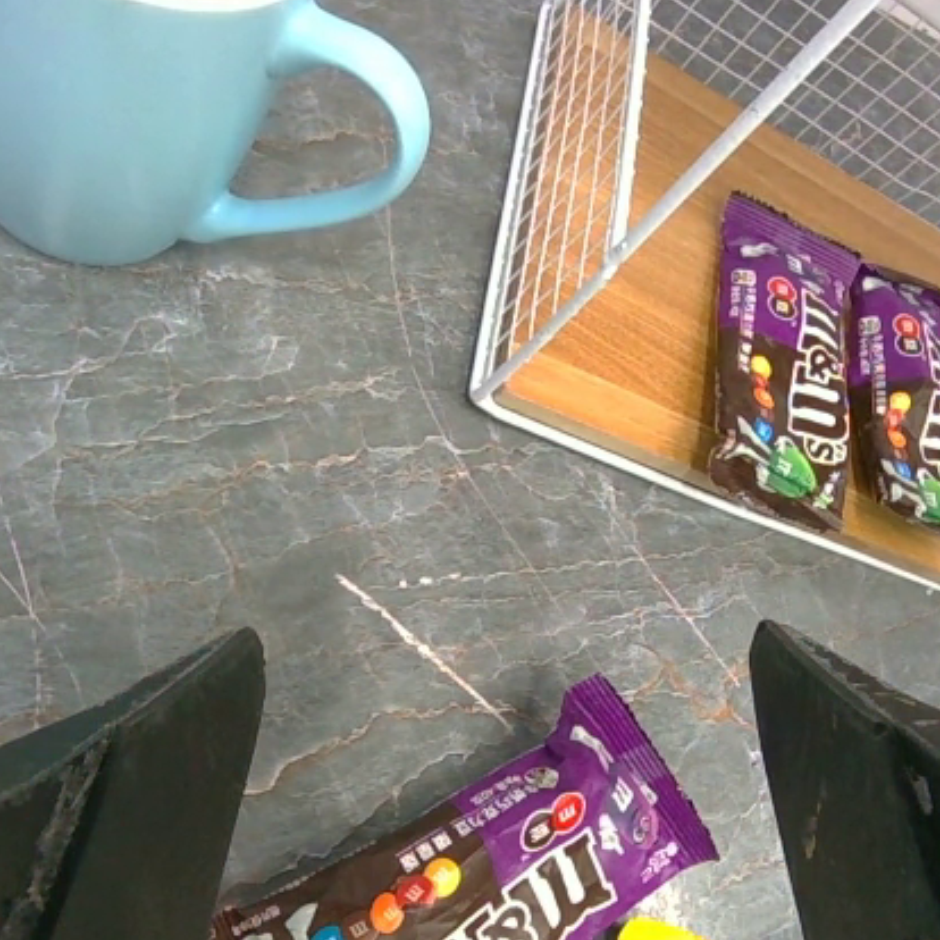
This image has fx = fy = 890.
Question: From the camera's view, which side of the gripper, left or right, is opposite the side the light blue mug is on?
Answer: Right

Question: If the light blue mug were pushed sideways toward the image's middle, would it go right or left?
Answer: Right

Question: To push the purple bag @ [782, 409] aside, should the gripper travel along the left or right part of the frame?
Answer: Right

